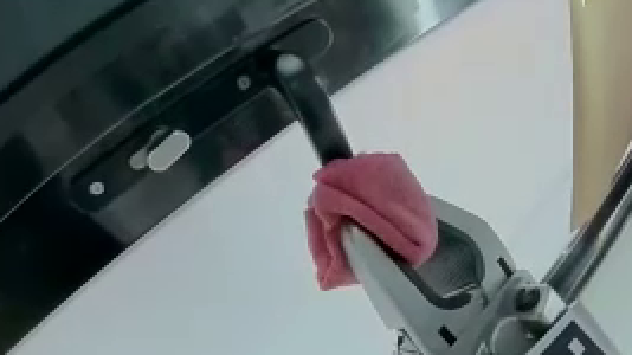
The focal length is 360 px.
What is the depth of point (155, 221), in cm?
22.2
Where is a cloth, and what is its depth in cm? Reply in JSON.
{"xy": [370, 218], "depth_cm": 20.9}
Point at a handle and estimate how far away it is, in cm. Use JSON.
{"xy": [306, 112], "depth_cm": 20.8}
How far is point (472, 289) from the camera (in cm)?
21.4
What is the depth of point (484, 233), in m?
0.234
